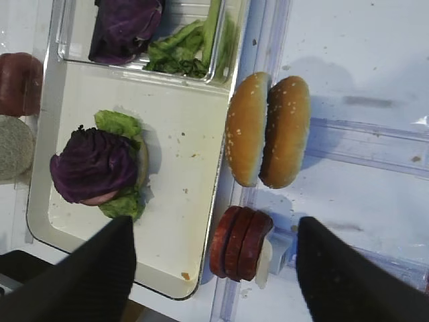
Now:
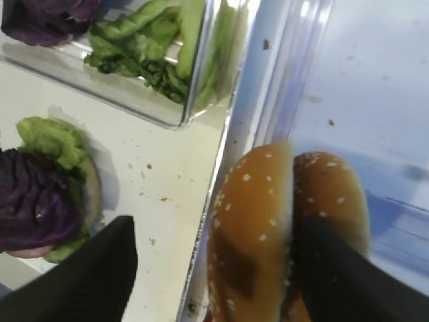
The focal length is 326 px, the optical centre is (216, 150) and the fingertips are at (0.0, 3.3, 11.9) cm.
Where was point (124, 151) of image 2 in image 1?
[165, 127]
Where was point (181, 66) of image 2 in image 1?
[204, 58]
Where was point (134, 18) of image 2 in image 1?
[176, 36]
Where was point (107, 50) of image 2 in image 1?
[159, 55]
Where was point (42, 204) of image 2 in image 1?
[113, 156]
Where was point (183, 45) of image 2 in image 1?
[205, 46]
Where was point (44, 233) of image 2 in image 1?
[112, 180]
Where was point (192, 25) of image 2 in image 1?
[210, 33]
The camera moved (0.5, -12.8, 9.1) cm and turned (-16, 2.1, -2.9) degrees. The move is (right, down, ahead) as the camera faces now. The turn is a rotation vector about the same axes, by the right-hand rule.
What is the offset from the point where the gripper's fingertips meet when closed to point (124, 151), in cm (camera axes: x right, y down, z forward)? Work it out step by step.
Same point in image 1: (165, 127)
Lens distortion: small
Without the rotation = (165, 127) rotated by (16, -2.1, 2.9) degrees = (153, 28)
Parallax in y = 28 − 151 = -123 px
Pixels from centre = 28 − 150 = -122 px
Depth = (focal length × move down − pixels from centre × move ahead) / parallax = (326 × (-12.8) − (-122) × 9.1) / (-123) = (-4172.8 − (-1110.2)) / (-123) = -3062.6 / (-123) = 24.9 cm
Right of the camera = (x − centre x) × depth / focal length = (124 − 216) × 24.9 / 326 = -7.0 cm
Down from the camera = (y − centre y) × depth / focal length = (151 − 150) × 24.9 / 326 = 0.1 cm
From the fingertips = (right, down, depth) − fingertips = (-7.0, 0.1, 24.9) − (0.0, 3.3, 11.9) = (-7.0, -3.2, 13.0) cm
If I closed now, would that point be between the fingertips? no
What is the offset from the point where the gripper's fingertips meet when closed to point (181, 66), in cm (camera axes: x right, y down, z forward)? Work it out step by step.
Same point in image 1: (204, 58)
Lens distortion: small
Without the rotation = (204, 58) rotated by (16, -2.1, 2.9) degrees = (197, -53)
Parallax in y = -53 − 66 = -119 px
Pixels from centre = -53 − 150 = -203 px
Depth = (focal length × move down − pixels from centre × move ahead) / parallax = (326 × (-12.8) − (-203) × 9.1) / (-119) = (-4172.8 − (-1847.3)) / (-119) = -2325.5 / (-119) = 19.5 cm
Right of the camera = (x − centre x) × depth / focal length = (181 − 216) × 19.5 / 326 = -2.1 cm
Down from the camera = (y − centre y) × depth / focal length = (66 − 150) × 19.5 / 326 = -5.0 cm
From the fingertips = (right, down, depth) − fingertips = (-2.1, -5.0, 19.5) − (0.0, 3.3, 11.9) = (-2.1, -8.3, 7.6) cm
If I closed now, would that point be between the fingertips? no
